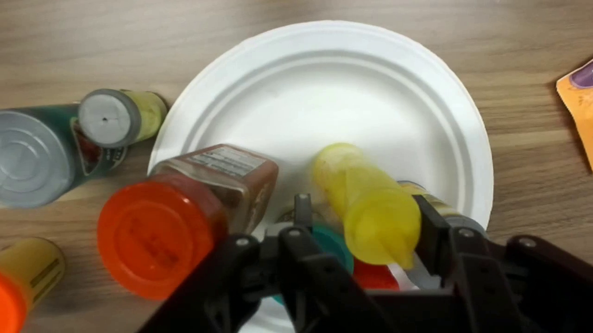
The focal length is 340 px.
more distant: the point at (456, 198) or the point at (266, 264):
point at (456, 198)
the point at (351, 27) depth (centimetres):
19
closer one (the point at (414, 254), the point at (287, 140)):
point at (414, 254)
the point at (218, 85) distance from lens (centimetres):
19
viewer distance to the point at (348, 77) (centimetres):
21
